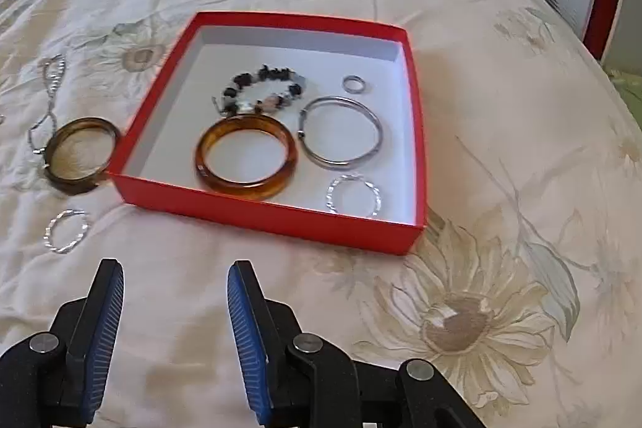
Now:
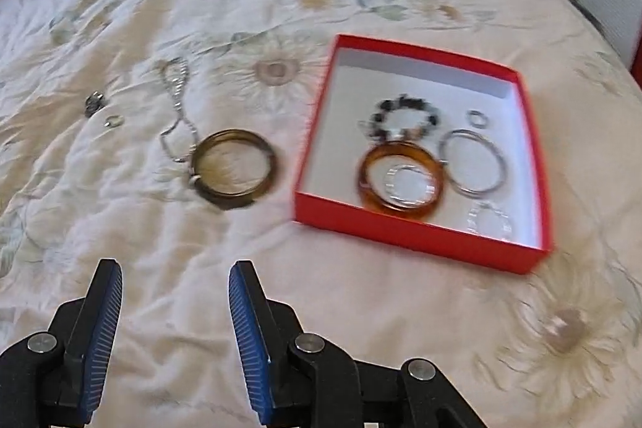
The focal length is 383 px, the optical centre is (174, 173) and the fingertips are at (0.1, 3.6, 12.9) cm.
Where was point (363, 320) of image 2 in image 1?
[182, 307]
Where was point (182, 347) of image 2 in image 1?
[17, 327]
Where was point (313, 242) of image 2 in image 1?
[140, 224]
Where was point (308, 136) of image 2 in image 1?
[138, 116]
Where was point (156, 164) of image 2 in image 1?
[21, 157]
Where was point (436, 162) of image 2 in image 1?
[291, 133]
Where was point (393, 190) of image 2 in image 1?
[232, 167]
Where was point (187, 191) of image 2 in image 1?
[39, 180]
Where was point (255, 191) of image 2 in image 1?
[97, 176]
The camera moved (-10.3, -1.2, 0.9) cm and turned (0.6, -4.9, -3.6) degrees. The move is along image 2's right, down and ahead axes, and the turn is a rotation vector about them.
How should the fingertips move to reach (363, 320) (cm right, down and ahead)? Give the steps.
Same point in image 1: (182, 307)
Lens distortion: too large to triangulate
Estimated depth ≈ 21.1 cm
Right of the camera ≈ 12.1 cm
Down from the camera ≈ 9.5 cm
Offset = (right, down, depth) − fingertips = (12.1, 9.5, 21.1) − (0.1, 3.6, 12.9) = (12.0, 5.9, 8.2) cm
Between the fingers? no
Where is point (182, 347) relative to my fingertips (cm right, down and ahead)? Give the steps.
Same point in image 1: (17, 327)
Lens distortion: too large to triangulate
Estimated depth ≈ 23.7 cm
Right of the camera ≈ 0.5 cm
Down from the camera ≈ 11.7 cm
Offset = (right, down, depth) − fingertips = (0.5, 11.7, 23.7) − (0.1, 3.6, 12.9) = (0.4, 8.1, 10.8) cm
Between the fingers? no
